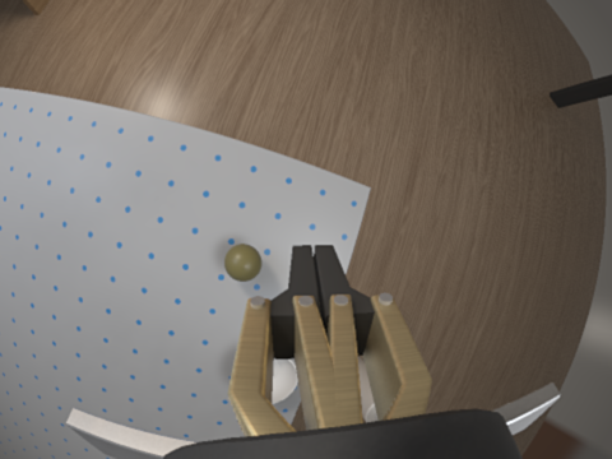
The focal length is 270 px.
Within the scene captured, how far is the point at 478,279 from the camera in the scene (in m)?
1.364

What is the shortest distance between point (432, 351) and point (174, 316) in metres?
1.396

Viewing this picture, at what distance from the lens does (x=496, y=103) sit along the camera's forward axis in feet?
4.512

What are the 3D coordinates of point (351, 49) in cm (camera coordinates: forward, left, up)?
(109.2, -22.3, 85.5)

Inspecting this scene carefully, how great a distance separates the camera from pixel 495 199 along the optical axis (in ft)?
4.511

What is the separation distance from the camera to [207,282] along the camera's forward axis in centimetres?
40.9

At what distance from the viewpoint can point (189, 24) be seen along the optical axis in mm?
894

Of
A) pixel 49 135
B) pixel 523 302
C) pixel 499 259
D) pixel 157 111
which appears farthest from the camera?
pixel 523 302

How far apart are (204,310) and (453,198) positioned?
130.2 cm

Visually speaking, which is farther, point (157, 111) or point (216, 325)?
point (157, 111)

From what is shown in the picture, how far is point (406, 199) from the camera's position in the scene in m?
1.193

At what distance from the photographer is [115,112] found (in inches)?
13.84

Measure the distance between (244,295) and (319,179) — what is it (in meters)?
0.227

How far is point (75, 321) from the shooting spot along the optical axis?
1.135 ft

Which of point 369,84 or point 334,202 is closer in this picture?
point 334,202

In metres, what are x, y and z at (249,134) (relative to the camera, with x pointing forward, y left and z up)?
(1.000, 0.218, 0.369)

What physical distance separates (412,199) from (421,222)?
12.0 centimetres

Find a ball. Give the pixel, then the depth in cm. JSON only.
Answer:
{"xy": [242, 263], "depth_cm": 36.8}
